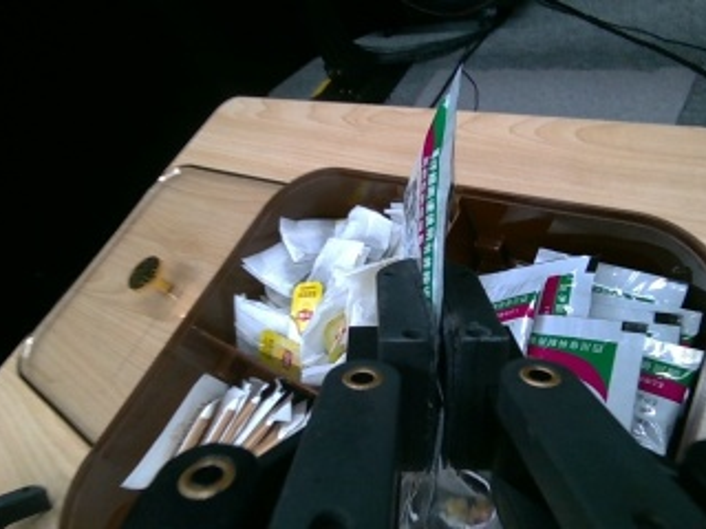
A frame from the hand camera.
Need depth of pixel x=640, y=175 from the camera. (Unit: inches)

10.9 inches from the camera.

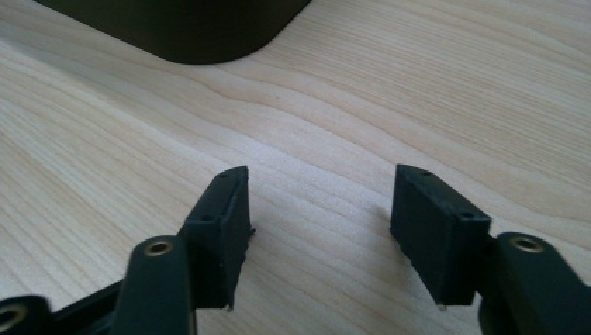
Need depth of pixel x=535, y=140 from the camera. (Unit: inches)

5.1 inches from the camera.

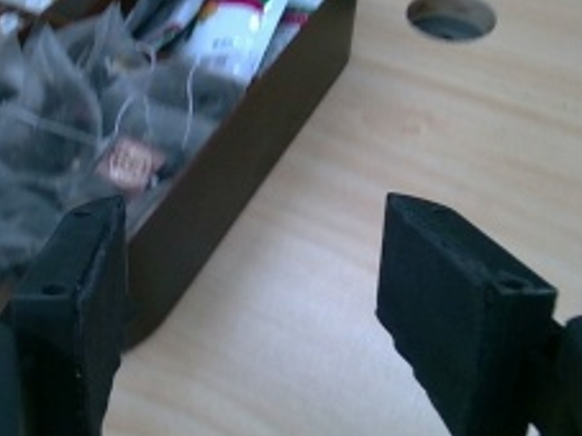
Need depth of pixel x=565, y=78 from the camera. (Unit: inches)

12.1 inches from the camera.

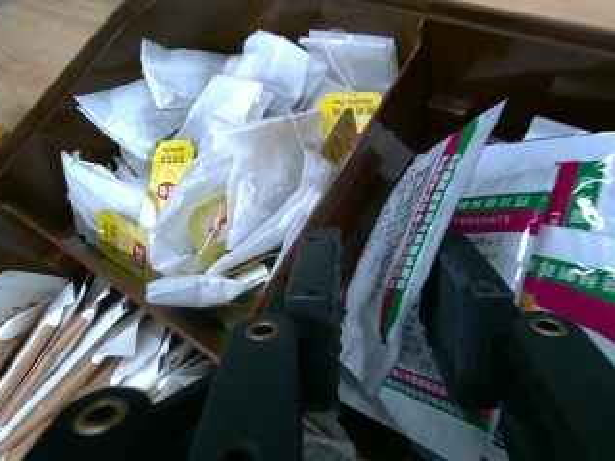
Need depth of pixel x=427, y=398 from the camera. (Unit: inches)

4.3 inches from the camera.

